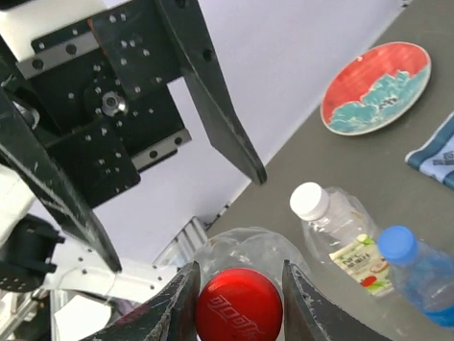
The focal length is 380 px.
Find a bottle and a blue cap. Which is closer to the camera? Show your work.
Bottle: at (342, 232), depth ≈ 42.6 cm
Blue cap: at (397, 244), depth ≈ 33.0 cm
Comparison: 33.0 < 42.6
Answer: blue cap
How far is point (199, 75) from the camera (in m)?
0.21
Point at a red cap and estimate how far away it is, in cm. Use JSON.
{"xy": [239, 309], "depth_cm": 12.2}
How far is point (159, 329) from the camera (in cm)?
8.3
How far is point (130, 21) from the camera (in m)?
0.21
